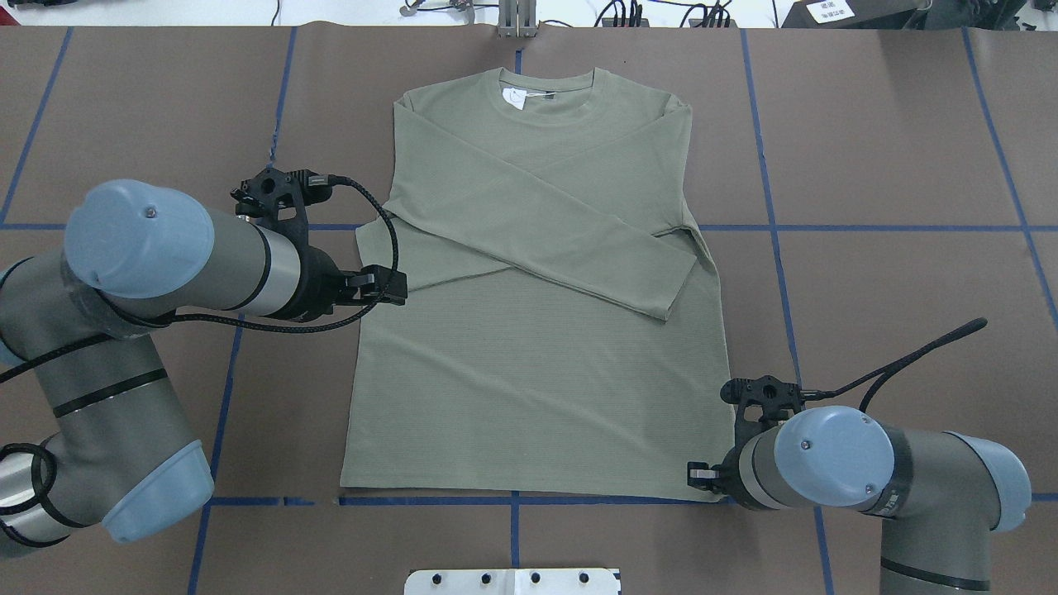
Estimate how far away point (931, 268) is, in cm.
88.4
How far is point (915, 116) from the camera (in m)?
0.981
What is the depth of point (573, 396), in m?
0.804
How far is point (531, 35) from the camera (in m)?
1.025
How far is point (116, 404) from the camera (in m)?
0.410
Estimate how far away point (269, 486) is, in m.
0.760
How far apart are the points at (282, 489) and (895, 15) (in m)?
1.348
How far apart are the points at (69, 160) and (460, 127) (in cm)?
63.3
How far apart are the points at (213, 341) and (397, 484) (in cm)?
33.9
